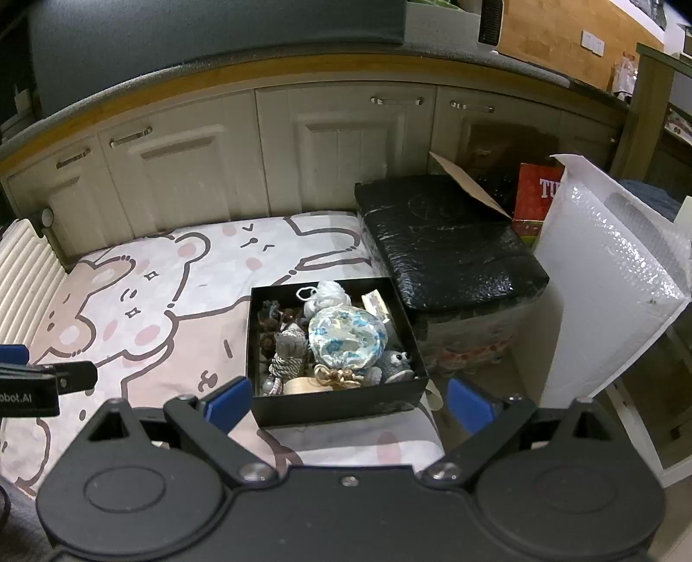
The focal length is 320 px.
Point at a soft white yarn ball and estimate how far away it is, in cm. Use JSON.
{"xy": [328, 296], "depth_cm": 39.9}
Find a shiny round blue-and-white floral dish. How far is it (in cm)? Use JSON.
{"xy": [348, 338], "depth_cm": 36.5}
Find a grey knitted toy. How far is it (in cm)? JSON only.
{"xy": [395, 365], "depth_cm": 36.2}
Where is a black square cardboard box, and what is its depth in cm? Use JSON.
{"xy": [342, 409], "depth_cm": 34.3}
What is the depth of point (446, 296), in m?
0.42
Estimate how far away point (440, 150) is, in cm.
62.6
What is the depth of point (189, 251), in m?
0.60
